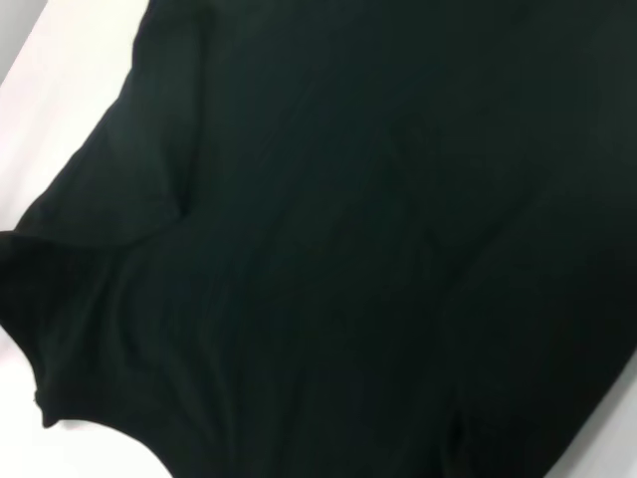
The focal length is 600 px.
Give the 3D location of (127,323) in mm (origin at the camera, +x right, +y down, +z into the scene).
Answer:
(-120, 50, 370)

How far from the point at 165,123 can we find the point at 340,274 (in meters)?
0.20

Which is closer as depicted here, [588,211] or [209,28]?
[588,211]

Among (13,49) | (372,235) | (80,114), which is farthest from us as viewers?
(13,49)

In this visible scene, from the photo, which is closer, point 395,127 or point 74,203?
point 395,127

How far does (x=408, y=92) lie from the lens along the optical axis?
303mm

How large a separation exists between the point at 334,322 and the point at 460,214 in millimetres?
75

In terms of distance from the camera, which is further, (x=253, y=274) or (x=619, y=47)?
(x=253, y=274)

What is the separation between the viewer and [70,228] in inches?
17.60

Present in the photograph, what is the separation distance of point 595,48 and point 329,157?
5.27 inches

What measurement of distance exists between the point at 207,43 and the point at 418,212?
0.25 m

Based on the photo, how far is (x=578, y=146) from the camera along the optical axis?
238mm

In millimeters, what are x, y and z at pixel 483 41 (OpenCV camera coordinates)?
(75, -94, 287)

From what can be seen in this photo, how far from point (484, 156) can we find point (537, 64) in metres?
0.05

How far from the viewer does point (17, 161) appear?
0.57 metres

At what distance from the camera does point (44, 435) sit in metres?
0.38

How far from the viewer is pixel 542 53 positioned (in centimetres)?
26.4

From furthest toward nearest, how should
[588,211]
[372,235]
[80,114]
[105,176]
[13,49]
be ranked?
[13,49], [80,114], [105,176], [372,235], [588,211]

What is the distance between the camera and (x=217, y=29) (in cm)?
43.9

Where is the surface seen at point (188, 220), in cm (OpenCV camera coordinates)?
(-8.5, -1.2, 37.7)

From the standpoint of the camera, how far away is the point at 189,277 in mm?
354

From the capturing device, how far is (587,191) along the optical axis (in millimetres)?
231

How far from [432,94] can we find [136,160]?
8.90 inches
